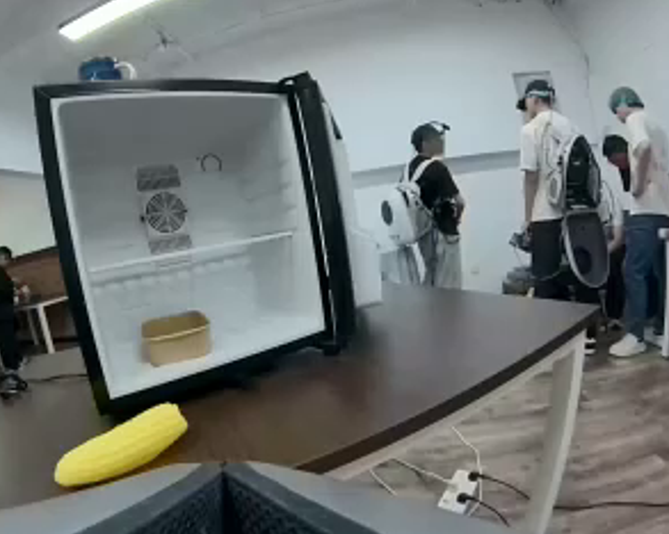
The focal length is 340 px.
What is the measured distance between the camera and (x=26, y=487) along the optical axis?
245 millimetres

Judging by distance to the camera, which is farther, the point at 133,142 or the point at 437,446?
the point at 437,446

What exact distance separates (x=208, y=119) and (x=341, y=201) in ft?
0.922

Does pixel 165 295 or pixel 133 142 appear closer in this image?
pixel 133 142

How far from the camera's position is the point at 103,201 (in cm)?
55.0

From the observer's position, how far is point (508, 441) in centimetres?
139.0

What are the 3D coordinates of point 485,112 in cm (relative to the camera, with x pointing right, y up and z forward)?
(159.8, 154.7, 348.4)

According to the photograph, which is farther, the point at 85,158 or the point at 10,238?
the point at 10,238

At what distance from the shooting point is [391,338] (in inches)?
27.08

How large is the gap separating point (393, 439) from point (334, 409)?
88mm

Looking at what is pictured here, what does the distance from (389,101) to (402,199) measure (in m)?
1.190

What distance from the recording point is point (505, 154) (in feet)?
11.574

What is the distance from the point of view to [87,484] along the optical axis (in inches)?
10.13

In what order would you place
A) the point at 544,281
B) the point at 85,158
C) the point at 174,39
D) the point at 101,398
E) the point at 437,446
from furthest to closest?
the point at 174,39
the point at 544,281
the point at 437,446
the point at 85,158
the point at 101,398

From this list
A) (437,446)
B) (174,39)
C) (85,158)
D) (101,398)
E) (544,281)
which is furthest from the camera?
(174,39)

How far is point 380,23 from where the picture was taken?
3299 mm

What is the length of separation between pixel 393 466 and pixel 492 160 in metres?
3.195

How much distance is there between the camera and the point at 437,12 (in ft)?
10.858

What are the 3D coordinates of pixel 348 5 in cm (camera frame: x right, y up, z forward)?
(28.8, 263.7, 315.9)

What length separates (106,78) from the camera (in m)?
0.438

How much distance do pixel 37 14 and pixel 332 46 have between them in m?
2.826

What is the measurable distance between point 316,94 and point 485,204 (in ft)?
11.212

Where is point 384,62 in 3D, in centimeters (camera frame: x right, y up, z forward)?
(59.8, 205.8, 337.2)
